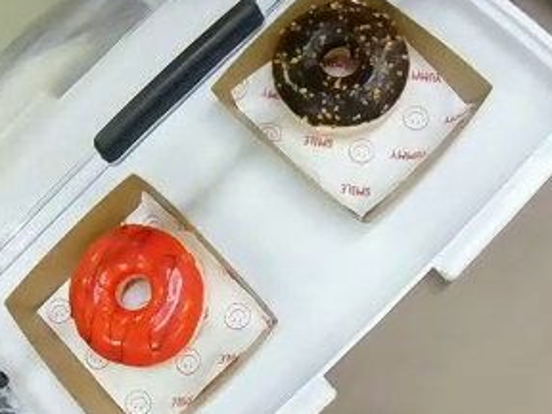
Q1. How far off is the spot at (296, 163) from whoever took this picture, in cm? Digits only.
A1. 47.4

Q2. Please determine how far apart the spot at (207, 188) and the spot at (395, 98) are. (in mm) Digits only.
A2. 142

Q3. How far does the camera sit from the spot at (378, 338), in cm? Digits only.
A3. 44.5

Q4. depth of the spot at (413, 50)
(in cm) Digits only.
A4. 47.9

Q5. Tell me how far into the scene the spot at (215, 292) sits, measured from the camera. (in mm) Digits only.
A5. 455

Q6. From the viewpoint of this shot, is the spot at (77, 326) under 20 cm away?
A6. no

